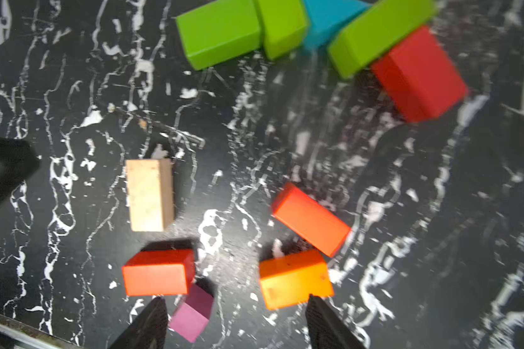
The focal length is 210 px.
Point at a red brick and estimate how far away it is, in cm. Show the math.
Location: (419, 74)
Opposite edges: (397, 44), (443, 112)
Apparent size = sqrt((443 - 397)**2 + (112 - 44)**2) = 82 px
True size ~ 5.9 cm
Distance from the camera = focal length * true size / apparent size = 210 * 5.9 / 82 = 15.1 cm
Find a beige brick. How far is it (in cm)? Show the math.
Location: (149, 194)
Opposite edges: (148, 159), (152, 231)
Apparent size = sqrt((152 - 148)**2 + (231 - 159)**2) = 72 px
True size ~ 5.8 cm
Distance from the camera = focal length * true size / apparent size = 210 * 5.8 / 72 = 16.9 cm
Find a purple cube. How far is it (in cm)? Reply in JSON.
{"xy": [191, 311], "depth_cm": 19.4}
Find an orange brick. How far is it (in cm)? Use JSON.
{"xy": [294, 279], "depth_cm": 18.2}
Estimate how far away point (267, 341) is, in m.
0.226
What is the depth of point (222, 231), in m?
0.213
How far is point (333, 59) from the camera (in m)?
0.182
